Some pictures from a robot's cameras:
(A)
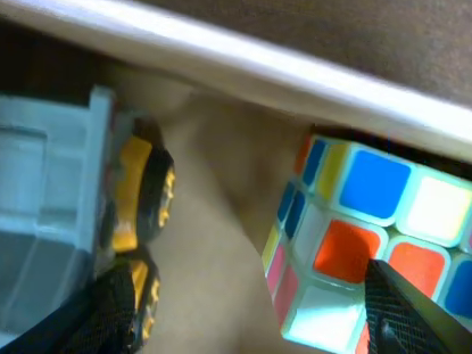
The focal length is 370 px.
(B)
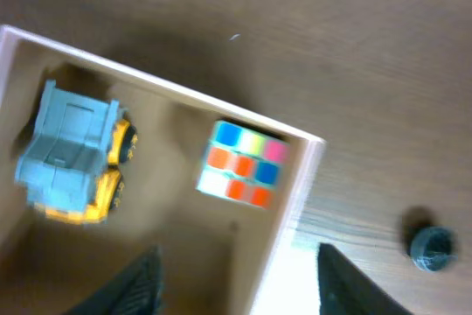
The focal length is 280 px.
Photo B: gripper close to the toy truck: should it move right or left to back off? right
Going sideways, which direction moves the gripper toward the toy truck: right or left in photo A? left
